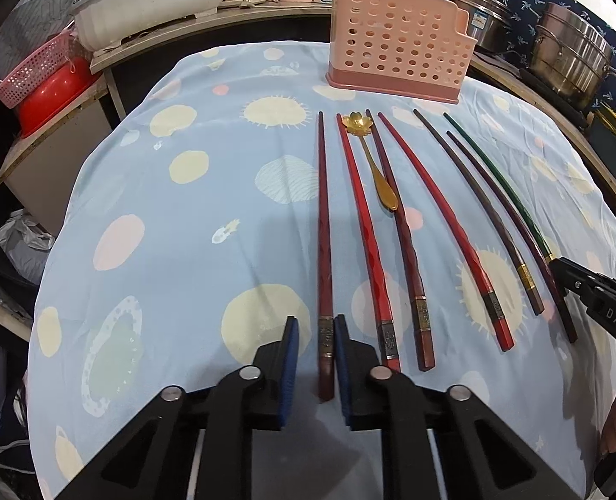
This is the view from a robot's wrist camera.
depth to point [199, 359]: 4 inches.
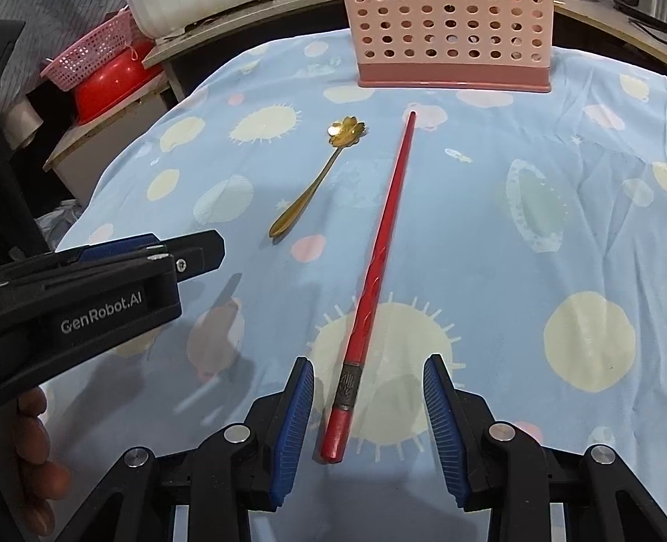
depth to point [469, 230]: 7 inches.
